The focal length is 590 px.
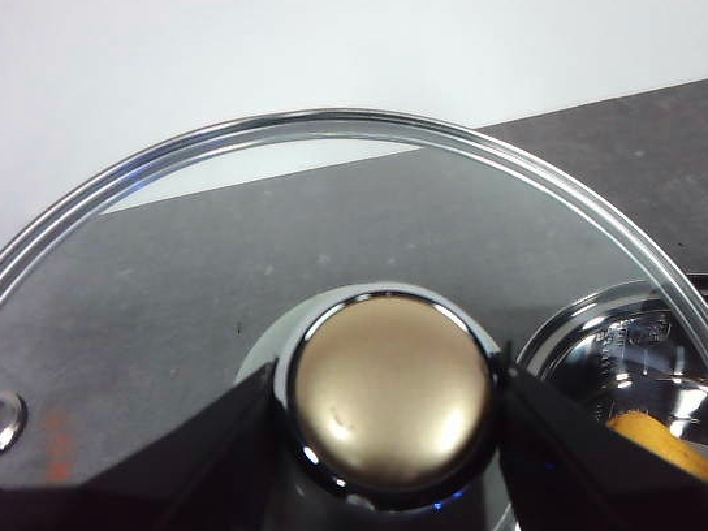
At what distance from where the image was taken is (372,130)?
0.199 metres

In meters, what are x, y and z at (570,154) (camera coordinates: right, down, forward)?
(0.278, -0.143, 0.743)

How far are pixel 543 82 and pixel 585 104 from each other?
0.081 meters

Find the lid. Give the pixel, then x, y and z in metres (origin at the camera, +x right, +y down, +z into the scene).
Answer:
[354,216], at (0.001, -0.061, 0.740)

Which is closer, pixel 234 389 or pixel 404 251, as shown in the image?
pixel 234 389

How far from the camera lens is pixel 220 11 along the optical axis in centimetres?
69.0

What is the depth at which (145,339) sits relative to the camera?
0.659 m

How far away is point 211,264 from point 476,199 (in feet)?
1.091

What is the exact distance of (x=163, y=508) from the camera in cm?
7.4

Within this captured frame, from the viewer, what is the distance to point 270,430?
111mm

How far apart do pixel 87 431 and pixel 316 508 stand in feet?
1.781

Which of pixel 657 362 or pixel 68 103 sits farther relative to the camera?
pixel 68 103

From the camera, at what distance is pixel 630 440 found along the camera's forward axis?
0.088 m

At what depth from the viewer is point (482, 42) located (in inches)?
28.97

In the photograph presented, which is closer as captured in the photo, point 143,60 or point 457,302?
point 457,302

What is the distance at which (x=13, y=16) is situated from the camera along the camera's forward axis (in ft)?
2.236

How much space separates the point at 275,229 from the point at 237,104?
0.169 meters

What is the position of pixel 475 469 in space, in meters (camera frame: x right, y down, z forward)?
(0.021, 0.035, 0.102)
